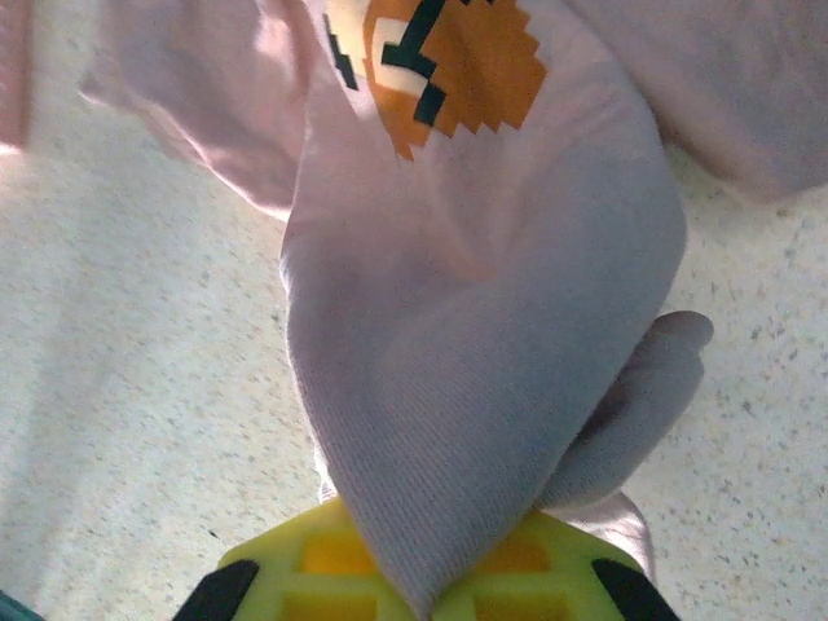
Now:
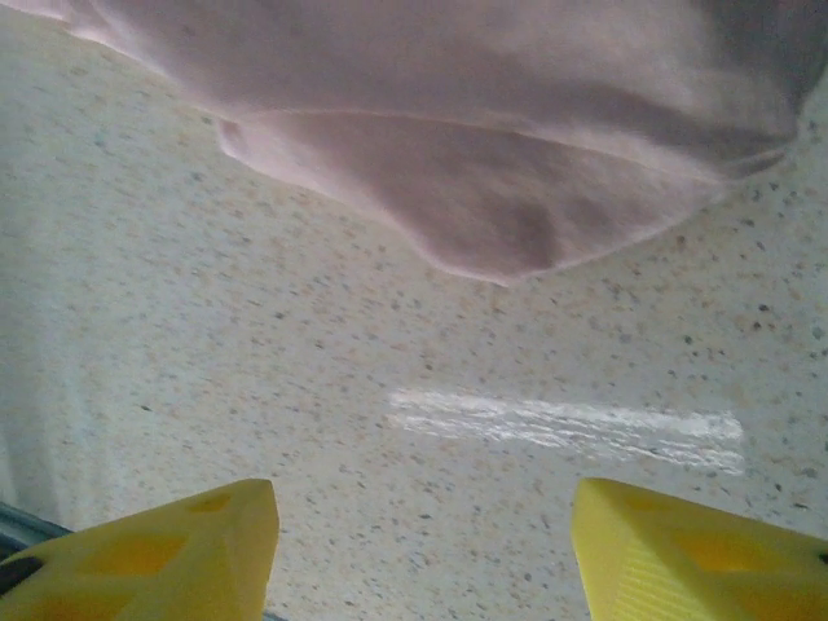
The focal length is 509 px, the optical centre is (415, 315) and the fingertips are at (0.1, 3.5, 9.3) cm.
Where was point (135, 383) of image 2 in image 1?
[210, 509]
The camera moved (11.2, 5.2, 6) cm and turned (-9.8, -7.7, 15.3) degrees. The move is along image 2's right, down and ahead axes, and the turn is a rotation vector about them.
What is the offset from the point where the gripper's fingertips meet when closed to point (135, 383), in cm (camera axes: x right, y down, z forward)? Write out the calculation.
Match in image 1: (210, 509)
Lens distortion: small
Corrected for the turn = (210, 509) rotated by (9.8, 7.7, -15.3) degrees = (335, 444)
Disparity in x = 335 − 135 = 200 px
Pixels from centre = 335 − 415 = -80 px
Depth = (focal length × move right − pixels from centre × move ahead) / disparity = (509 × 11.2 − (-80) × 6) / 200 = (5700.8 − (-480)) / 200 = 6180.8 / 200 = 30.9 cm
Right of the camera ≈ -17.3 cm
Down from the camera ≈ 4.2 cm
Offset = (right, down, depth) − fingertips = (-17.3, 4.2, 30.9) − (0.1, 3.5, 9.3) = (-17.4, 0.7, 21.6) cm
Between the fingers? no
